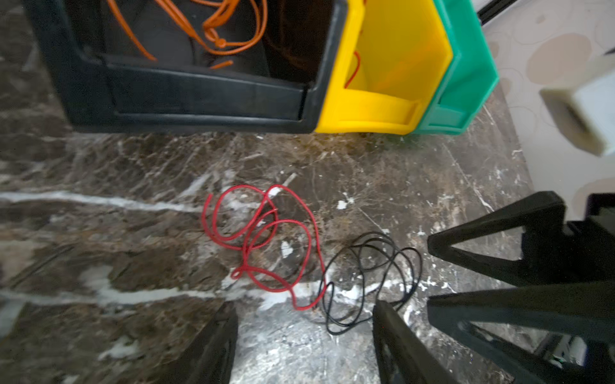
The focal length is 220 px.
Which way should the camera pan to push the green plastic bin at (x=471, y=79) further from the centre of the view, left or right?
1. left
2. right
1

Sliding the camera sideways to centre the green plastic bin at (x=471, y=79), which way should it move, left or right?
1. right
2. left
1

